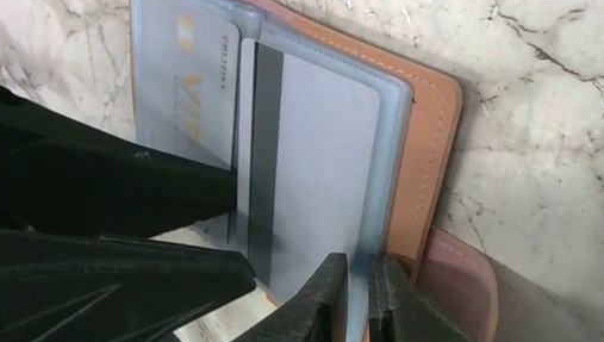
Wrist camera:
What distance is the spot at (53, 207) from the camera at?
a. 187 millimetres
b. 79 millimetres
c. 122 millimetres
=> a
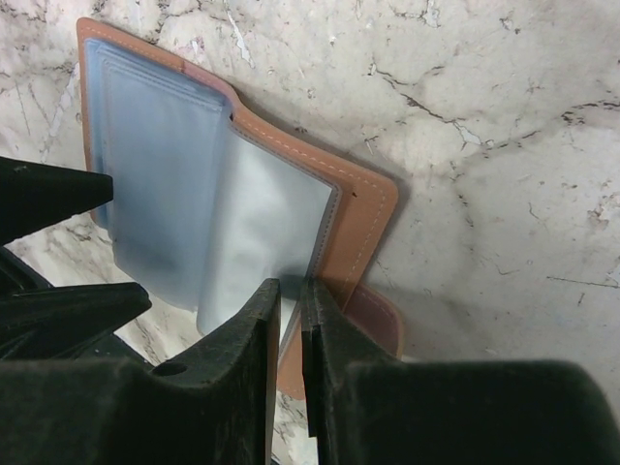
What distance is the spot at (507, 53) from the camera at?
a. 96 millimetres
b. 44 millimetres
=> a
